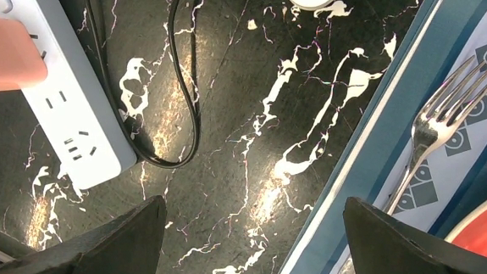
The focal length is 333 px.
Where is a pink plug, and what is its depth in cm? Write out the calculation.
Location: (9, 49)
Edges: (15, 20), (15, 89)
Apparent size = 89 - 20 = 69 px
Physical size ~ 4.4 cm
Distance = focal length * physical size / apparent size = 333 * 4.4 / 69 = 21.2 cm
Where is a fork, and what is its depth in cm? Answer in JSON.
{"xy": [429, 143], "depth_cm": 21.8}
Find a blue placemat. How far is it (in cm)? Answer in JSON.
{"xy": [458, 80], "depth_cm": 20.4}
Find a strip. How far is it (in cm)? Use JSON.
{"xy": [64, 109], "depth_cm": 22.7}
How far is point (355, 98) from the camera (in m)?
0.222
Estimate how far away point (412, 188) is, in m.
0.227
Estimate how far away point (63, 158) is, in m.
0.238
